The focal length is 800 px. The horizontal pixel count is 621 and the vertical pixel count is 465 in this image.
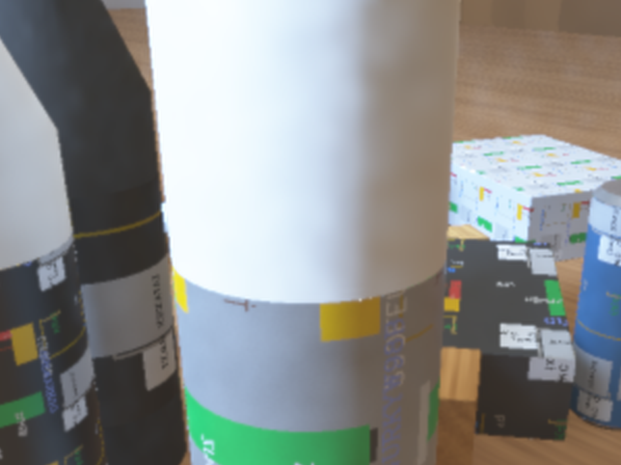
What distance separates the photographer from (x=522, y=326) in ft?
1.446

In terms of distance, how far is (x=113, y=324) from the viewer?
14.21 inches

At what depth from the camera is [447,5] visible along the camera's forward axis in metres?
0.215

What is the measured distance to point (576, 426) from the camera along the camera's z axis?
43.3 centimetres

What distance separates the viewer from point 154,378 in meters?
0.382

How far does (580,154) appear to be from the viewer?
31.51 inches

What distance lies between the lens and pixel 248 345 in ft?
0.747

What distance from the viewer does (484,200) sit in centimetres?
72.2

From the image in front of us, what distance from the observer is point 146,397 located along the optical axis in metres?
0.380
